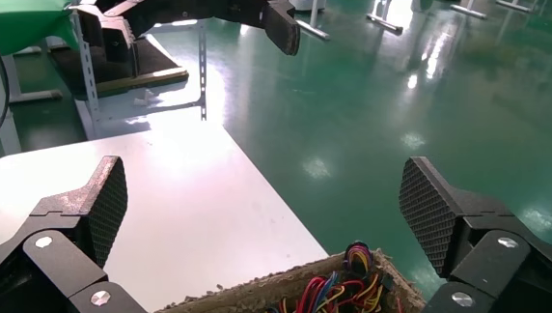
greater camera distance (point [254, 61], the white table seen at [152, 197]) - Point [254, 61]
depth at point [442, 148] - 8.1 feet
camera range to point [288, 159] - 7.3 feet
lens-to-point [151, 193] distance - 2.8 feet
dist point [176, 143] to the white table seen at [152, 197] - 0.6 feet
